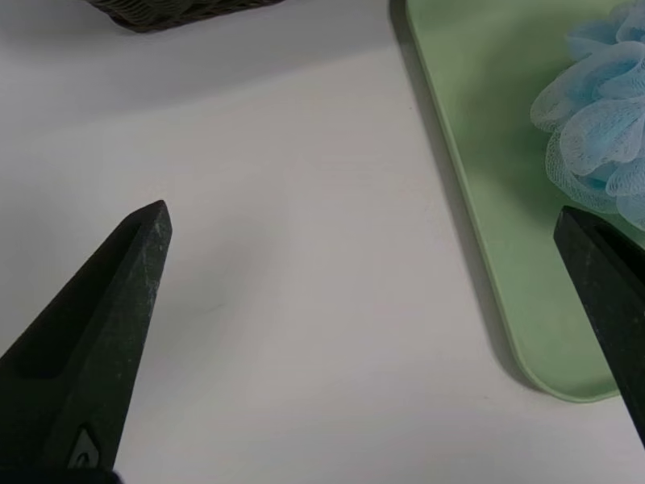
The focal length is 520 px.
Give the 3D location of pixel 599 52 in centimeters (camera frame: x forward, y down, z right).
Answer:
(23.5, -8.7, 12.7)

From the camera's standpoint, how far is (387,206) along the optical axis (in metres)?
0.295

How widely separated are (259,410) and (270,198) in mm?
115

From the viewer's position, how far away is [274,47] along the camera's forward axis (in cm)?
31.3

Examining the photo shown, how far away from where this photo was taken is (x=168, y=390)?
276mm

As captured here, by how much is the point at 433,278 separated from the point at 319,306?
6.5 cm

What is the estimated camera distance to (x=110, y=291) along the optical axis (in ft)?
0.296

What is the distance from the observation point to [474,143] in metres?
0.301

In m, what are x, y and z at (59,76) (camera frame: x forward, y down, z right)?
(0.308, -0.099, -0.158)

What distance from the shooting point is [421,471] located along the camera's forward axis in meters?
0.270

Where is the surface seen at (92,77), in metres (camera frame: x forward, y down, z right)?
(0.308, -0.098, -0.138)

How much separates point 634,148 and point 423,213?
109mm

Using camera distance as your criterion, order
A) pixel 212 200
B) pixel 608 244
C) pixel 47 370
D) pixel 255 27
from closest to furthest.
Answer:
pixel 47 370 < pixel 608 244 < pixel 212 200 < pixel 255 27

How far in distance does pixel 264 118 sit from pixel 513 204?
15.2cm

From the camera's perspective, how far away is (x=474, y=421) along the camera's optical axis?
0.275m

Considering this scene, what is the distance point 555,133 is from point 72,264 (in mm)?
263

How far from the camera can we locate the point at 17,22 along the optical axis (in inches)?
12.35

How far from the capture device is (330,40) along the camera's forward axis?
31.4 centimetres

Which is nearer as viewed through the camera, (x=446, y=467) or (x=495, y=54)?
(x=446, y=467)

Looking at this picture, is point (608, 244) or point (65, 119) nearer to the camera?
point (608, 244)

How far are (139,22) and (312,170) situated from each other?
0.129m

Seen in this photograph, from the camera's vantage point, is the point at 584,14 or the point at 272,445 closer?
the point at 272,445

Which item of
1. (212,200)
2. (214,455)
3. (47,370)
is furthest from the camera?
(212,200)
